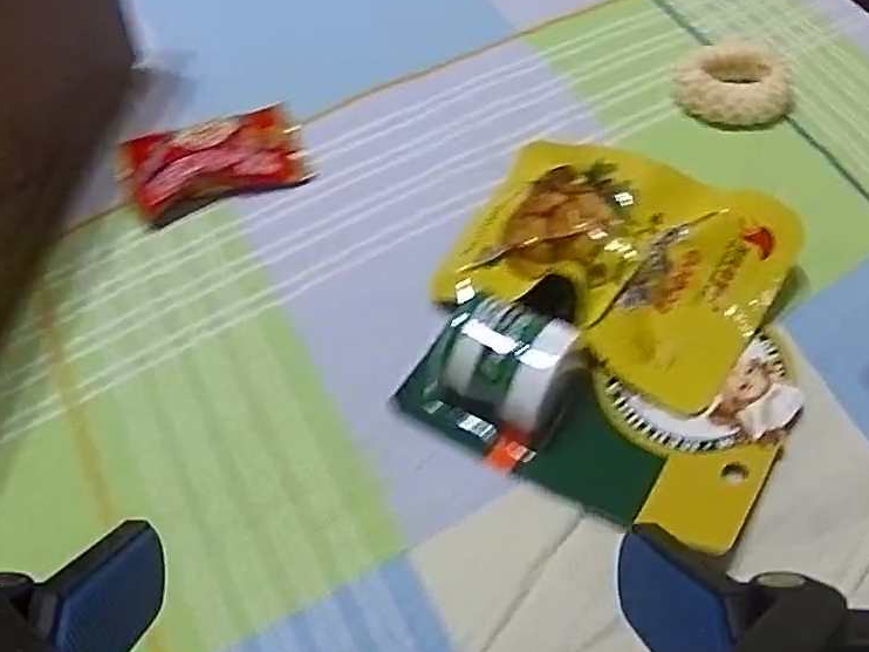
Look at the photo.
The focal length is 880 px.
> If I flick the cream scrunchie seen at (730, 82) sideways toward whichever left-or-right border of the image is closest, does it go left or right?
right
> Turning the picture a quarter turn counterclockwise, is the cream scrunchie seen at (730, 82) then below or above the red snack packet seen at (203, 161)?
above
